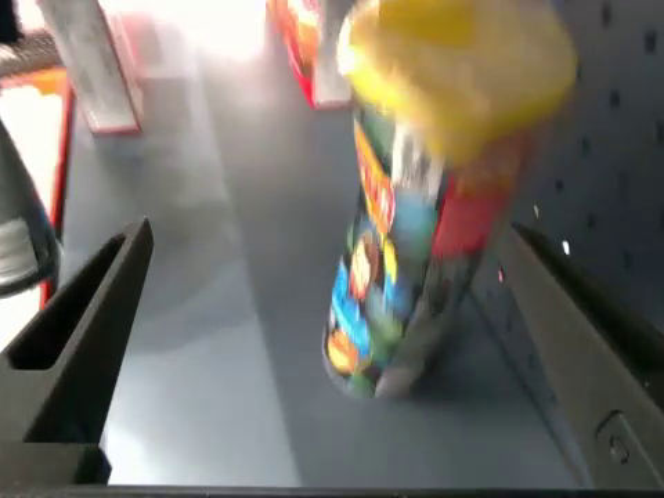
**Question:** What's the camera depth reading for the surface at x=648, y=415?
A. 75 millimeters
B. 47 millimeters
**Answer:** A

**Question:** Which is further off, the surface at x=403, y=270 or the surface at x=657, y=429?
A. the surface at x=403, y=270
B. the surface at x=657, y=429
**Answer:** A

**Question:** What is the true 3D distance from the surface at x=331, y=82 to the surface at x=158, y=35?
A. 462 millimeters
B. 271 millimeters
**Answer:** B

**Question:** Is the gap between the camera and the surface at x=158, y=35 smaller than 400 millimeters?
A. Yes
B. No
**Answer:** B

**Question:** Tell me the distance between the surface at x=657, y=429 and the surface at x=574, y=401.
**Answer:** 22 millimeters

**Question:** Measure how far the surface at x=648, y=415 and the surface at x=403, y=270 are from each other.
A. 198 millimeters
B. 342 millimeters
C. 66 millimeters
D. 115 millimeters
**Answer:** D

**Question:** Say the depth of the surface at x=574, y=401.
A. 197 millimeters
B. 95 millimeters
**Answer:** B

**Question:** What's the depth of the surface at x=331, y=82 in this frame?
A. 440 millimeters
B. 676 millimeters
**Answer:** A

